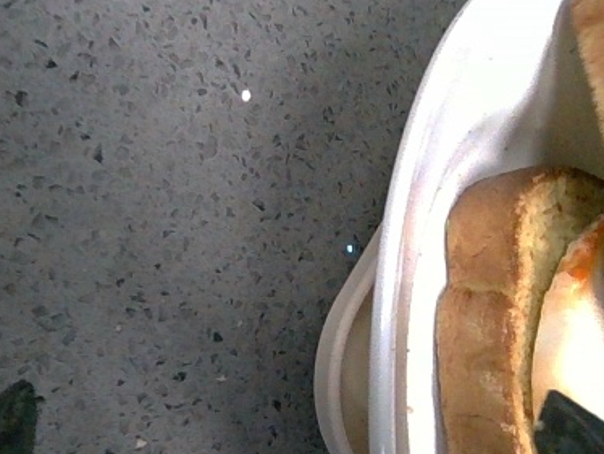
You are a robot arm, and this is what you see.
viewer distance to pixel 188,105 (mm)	144
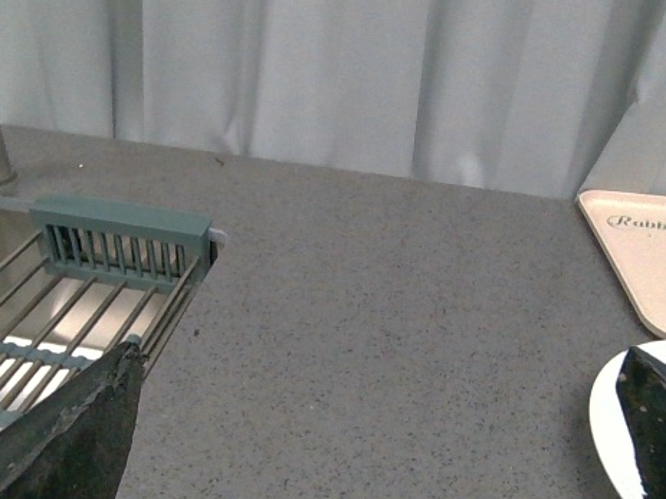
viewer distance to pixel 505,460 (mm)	370
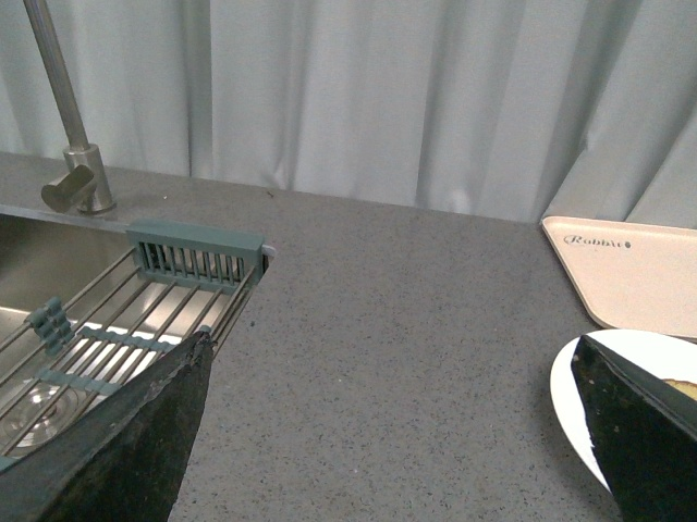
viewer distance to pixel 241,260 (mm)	548
